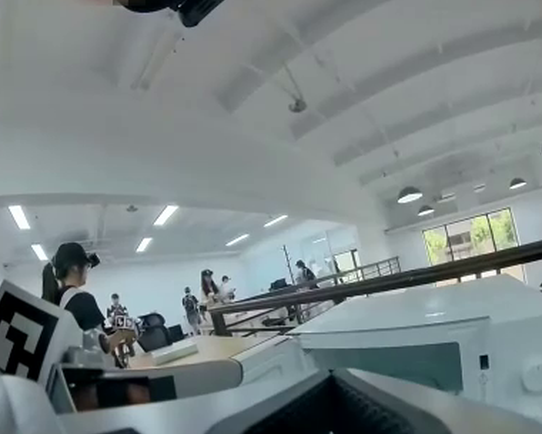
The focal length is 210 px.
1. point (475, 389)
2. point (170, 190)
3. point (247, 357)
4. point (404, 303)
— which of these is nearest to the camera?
point (475, 389)

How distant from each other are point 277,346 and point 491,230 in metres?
6.597

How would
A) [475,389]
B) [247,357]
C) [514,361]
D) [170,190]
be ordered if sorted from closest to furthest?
[514,361] < [475,389] < [247,357] < [170,190]

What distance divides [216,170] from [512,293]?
3.075 metres

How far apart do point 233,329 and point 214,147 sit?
2319 mm

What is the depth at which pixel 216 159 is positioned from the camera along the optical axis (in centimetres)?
302.6

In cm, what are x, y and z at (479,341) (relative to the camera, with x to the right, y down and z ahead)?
(24.8, 14.4, 15.1)

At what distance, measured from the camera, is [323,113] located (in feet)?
12.089

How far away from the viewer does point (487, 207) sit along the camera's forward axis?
13.002 ft

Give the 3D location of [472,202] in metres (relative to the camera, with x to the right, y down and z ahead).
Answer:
(5.259, -0.699, 4.235)

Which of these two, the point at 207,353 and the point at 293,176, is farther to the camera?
the point at 293,176

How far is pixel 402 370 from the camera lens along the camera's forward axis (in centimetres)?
34.8

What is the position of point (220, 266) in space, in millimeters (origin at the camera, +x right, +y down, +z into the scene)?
(-1320, 1213, 5551)

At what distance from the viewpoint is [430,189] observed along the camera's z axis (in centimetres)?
505.1

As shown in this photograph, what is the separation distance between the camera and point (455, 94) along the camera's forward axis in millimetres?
2993

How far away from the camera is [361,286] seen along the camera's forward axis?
1.022m

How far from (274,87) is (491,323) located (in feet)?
11.625

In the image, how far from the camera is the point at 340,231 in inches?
206.90

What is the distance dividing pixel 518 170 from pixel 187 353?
25.543ft

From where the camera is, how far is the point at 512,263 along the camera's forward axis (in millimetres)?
496

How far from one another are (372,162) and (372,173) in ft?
1.717

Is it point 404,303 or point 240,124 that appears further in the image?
point 240,124

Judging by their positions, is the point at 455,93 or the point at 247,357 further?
the point at 455,93
